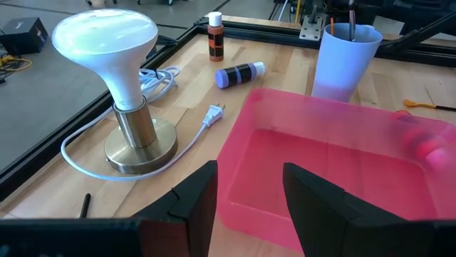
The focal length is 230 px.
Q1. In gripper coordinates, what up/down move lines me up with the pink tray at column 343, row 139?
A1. Down 6.9 centimetres

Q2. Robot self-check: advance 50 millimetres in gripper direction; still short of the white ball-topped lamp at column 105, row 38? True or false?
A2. True

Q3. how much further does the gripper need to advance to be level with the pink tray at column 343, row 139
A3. 21.0 centimetres

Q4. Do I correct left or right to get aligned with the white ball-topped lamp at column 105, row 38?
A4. Left

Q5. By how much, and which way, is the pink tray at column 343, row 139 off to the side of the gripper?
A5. Right 15.1 centimetres

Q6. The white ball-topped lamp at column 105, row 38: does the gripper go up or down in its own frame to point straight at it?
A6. Up

